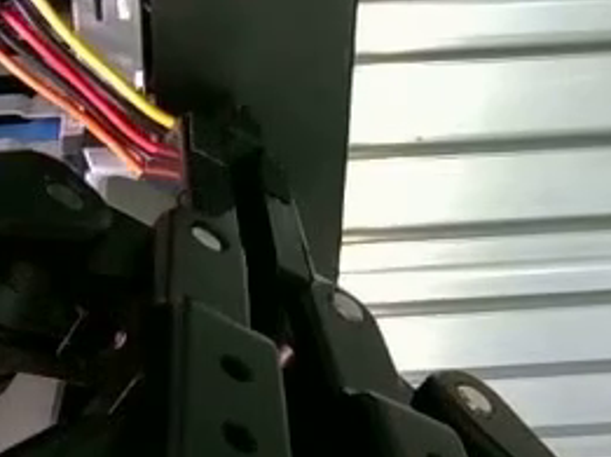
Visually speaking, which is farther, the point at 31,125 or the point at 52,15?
the point at 31,125

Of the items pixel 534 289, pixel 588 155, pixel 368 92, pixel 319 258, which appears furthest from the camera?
pixel 534 289

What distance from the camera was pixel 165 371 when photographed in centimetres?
9.0

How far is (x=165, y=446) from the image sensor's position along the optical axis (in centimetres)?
8.0

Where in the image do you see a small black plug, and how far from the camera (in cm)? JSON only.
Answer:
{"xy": [207, 134], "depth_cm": 15.3}

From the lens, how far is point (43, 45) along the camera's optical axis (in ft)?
0.504

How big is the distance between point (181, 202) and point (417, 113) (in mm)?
251

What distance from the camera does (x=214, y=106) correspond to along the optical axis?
0.546 ft

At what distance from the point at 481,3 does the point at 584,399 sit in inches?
8.33

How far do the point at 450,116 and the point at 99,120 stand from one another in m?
0.239

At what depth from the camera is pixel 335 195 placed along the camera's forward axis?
0.593ft

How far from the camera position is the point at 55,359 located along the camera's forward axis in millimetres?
110

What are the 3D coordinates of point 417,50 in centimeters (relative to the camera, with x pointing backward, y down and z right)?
(-36.1, -6.7, 4.1)

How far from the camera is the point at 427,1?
35.1 centimetres

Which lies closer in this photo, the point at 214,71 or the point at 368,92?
the point at 214,71

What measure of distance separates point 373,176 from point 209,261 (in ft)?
0.878

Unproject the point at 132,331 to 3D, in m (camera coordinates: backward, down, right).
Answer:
(-0.113, 0.013, -0.022)

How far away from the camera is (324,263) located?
18.8 cm
